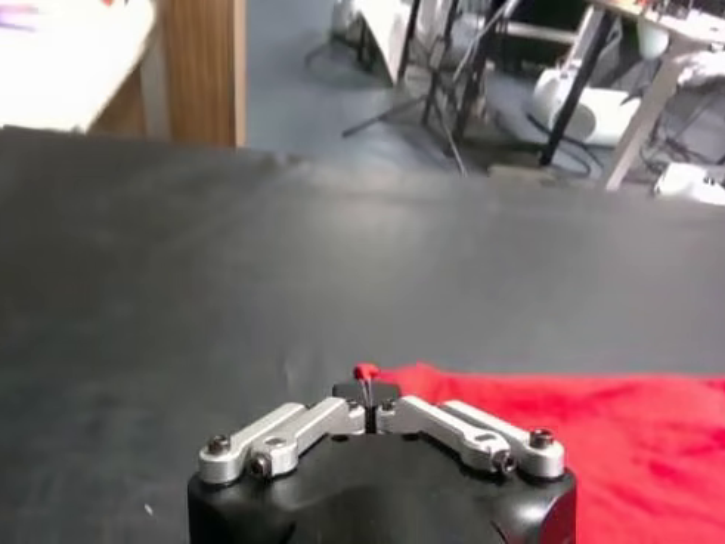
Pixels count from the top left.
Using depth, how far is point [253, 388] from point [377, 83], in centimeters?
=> I'd say 291.4 cm.
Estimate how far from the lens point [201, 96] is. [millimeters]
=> Looks like 871 mm.
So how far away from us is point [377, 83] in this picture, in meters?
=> Estimated at 2.899 m.
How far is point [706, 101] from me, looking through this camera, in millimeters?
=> It's about 3463 mm away.
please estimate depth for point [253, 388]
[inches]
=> Roughly 9.4 in.
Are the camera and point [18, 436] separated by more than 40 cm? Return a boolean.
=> false
